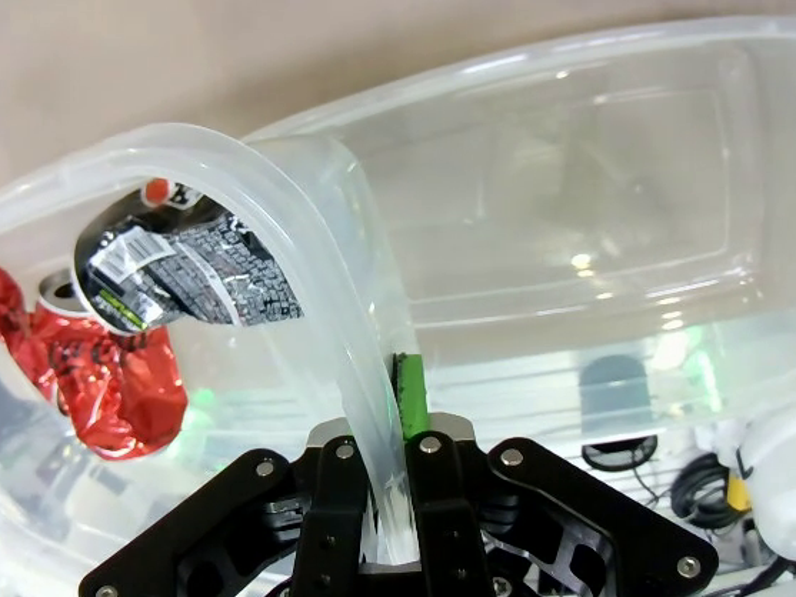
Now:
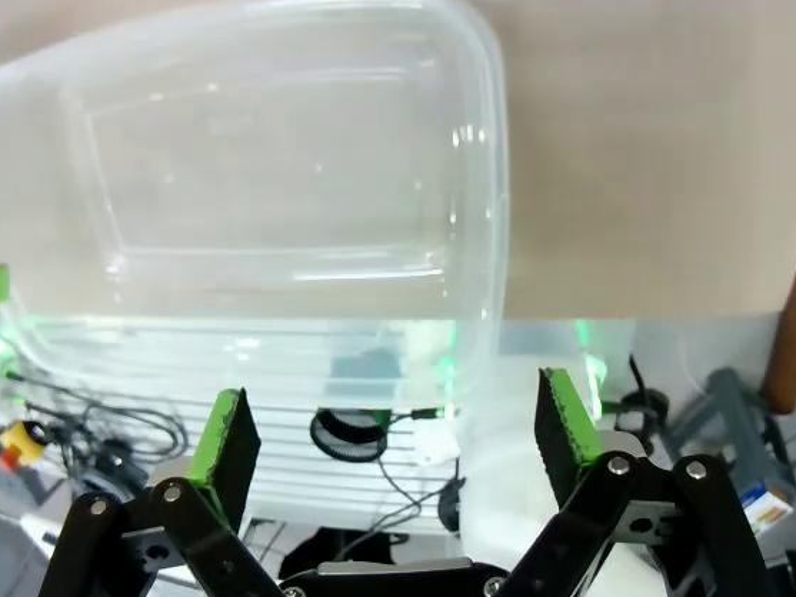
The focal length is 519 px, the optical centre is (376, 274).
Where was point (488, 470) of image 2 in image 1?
[779, 458]
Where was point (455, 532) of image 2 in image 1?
[694, 517]
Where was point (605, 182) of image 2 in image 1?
out of view
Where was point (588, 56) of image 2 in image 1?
out of view
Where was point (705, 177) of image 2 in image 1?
out of view
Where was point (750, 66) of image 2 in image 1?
out of view
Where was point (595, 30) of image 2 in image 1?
out of view
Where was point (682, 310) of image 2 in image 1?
out of view
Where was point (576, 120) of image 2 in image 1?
out of view
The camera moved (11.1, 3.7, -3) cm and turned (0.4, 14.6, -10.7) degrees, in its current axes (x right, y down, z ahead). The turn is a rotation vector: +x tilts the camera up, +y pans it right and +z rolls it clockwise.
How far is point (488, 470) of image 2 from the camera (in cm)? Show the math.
Same point in image 1: (779, 458)
Lens distortion: too large to triangulate
Depth ≈ 40.1 cm
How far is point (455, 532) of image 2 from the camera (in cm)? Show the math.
Same point in image 1: (694, 517)
Lens distortion: too large to triangulate
Depth ≈ 73.4 cm
